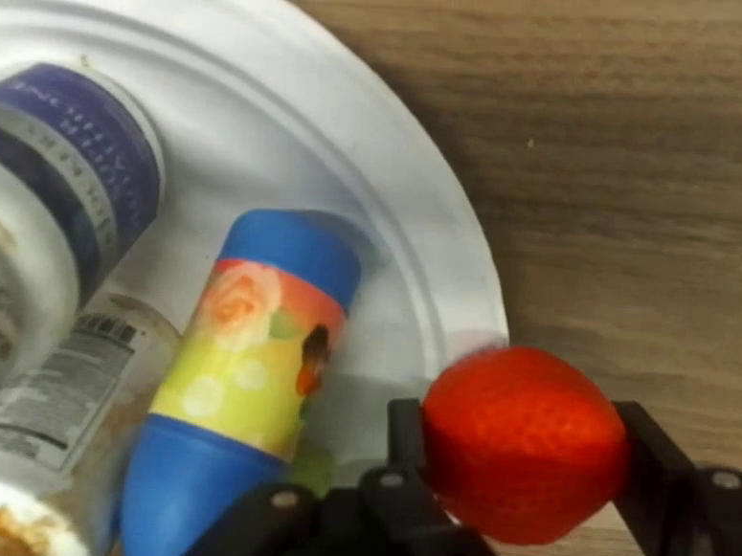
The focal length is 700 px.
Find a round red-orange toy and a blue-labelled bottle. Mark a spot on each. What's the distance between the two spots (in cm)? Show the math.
Round red-orange toy: at (524, 469), depth ≈ 14.9 cm
Blue-labelled bottle: at (50, 164), depth ≈ 12.1 cm
Offset across the image ≈ 10.4 cm
Depth offset = 14.9 − 12.1 = 2.8 cm
Total distance = √(offset across the image² + depth offset²) = √(10.4² + 2.8²) = 10.8 cm
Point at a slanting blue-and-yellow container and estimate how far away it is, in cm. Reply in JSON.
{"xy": [253, 355], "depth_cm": 14.4}
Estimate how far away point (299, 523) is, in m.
0.11
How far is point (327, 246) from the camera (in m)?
0.16
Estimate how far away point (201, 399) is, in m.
0.14
